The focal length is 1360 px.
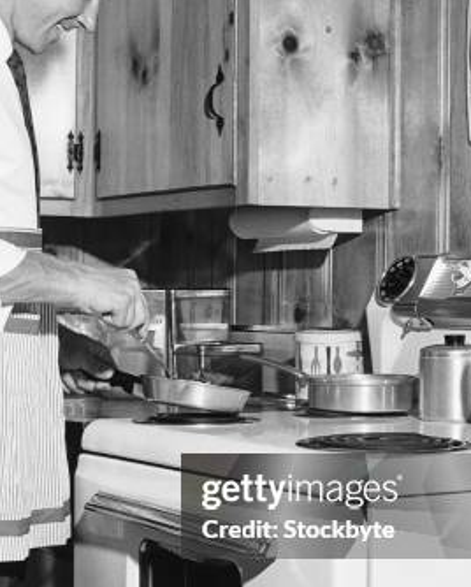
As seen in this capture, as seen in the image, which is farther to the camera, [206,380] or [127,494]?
[206,380]

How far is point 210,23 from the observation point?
2640 mm

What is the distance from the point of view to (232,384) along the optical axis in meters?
2.75

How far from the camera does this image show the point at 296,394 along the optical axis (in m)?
2.60

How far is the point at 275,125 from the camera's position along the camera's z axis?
2514 mm

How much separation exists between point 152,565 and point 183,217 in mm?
1326

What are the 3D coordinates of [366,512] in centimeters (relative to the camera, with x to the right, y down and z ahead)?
(15, 26, 161)

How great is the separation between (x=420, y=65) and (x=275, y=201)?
371 millimetres

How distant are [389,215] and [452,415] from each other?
0.60 metres

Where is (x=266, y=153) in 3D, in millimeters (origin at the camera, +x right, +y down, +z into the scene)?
(56, -256, 2510)

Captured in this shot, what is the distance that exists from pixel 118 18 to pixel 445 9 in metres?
0.78

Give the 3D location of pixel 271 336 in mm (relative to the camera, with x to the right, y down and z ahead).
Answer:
(73, 88, 2782)

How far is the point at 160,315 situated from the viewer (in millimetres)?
2871

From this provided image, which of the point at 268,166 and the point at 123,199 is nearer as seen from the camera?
the point at 268,166

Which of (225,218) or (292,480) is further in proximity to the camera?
(225,218)

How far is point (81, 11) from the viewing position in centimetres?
202

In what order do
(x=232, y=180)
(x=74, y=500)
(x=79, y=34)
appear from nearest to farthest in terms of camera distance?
(x=74, y=500) → (x=232, y=180) → (x=79, y=34)

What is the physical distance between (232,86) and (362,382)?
26.6 inches

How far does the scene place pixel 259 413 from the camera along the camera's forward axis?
231 centimetres

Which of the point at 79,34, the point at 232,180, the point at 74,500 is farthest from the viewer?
the point at 79,34

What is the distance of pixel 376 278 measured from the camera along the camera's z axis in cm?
264

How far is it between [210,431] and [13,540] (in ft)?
1.12

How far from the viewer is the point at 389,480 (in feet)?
5.42
